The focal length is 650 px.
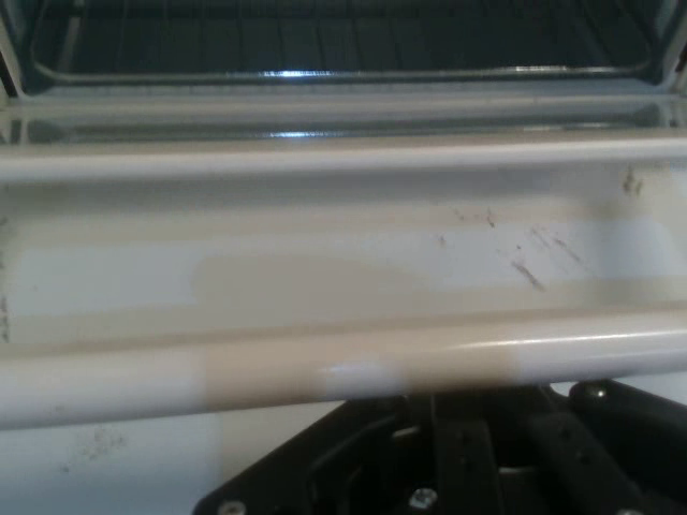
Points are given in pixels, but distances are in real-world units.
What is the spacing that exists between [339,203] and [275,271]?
62 millimetres

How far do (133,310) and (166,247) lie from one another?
0.04 metres

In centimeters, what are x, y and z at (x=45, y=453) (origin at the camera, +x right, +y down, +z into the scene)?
(-13.0, 8.6, 28.6)

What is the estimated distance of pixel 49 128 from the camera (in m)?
0.35

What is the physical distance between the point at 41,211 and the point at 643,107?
0.35 metres

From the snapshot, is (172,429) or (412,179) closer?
(172,429)

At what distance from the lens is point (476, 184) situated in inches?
15.79

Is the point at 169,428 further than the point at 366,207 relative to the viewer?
No

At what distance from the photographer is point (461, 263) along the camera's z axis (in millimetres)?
363

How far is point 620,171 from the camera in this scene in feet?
1.36

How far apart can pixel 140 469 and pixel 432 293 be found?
0.17m

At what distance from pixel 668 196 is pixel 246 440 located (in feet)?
0.95

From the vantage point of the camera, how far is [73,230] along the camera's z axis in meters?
0.36

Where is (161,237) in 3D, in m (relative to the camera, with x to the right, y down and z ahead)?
(-0.101, -0.011, 0.361)

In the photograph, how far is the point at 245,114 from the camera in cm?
37.0

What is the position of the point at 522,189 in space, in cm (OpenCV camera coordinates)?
(10.9, -4.2, 40.1)

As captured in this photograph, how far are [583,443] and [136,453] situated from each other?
0.23 metres

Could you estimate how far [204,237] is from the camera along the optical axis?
363mm

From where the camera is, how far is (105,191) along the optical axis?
377 millimetres

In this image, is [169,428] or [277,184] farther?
[277,184]

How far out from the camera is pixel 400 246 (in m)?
0.37
